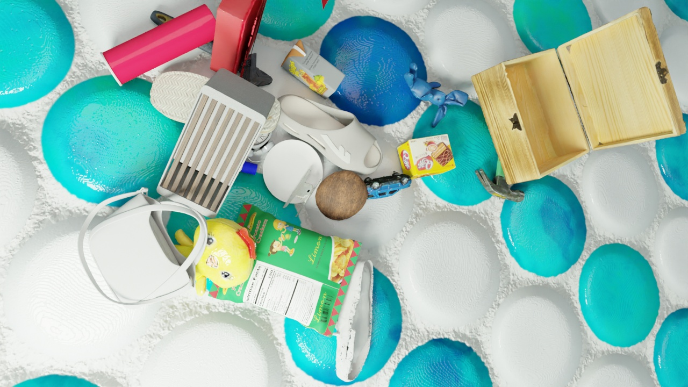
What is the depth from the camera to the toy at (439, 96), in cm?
115.9
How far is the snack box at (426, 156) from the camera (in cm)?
113.2
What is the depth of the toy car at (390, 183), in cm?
109.6
